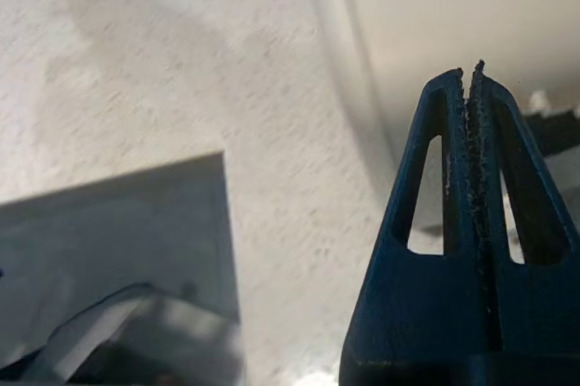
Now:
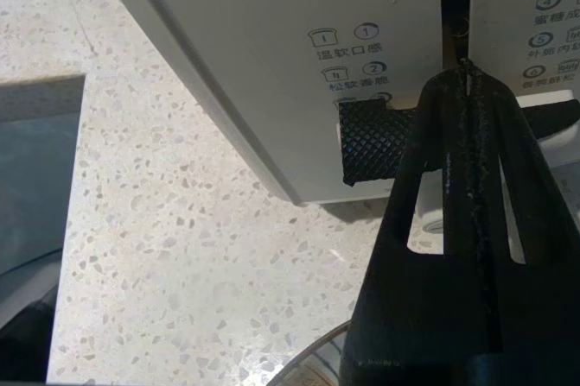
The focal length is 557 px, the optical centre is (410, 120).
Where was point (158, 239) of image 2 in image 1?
[304, 266]
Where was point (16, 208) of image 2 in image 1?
[61, 259]
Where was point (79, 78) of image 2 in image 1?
[219, 154]
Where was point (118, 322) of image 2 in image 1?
[287, 327]
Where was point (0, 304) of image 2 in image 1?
[70, 347]
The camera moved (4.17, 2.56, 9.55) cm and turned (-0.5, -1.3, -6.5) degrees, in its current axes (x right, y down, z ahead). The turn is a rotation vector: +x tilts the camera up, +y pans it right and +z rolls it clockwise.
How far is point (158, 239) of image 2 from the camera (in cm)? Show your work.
In image 1: (304, 266)
Lens distortion: small
With the camera's turn undone = (304, 266) rotated by (0.5, 1.3, 6.5) degrees = (302, 248)
Parallax in x = 302 − 158 = 144 px
Pixels from centre = 302 − 410 = -108 px
Depth = (focal length × move right − pixels from centre × move ahead) / parallax = (557 × 4.17 − (-108) × 9.55) / 144 = (2322.69 − (-1031.4)) / 144 = 3354.09 / 144 = 23.3 cm
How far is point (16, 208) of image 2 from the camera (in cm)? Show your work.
In image 1: (61, 259)
Lens distortion: small
With the camera's turn undone = (61, 259) rotated by (0.5, 1.3, 6.5) degrees = (66, 213)
Parallax in x = 66 − 16 = 50 px
Pixels from centre = 66 − 410 = -344 px
Depth = (focal length × move right − pixels from centre × move ahead) / parallax = (557 × 4.17 − (-344) × 9.55) / 50 = (2322.69 − (-3285.2)) / 50 = 5607.89 / 50 = 112.2 cm
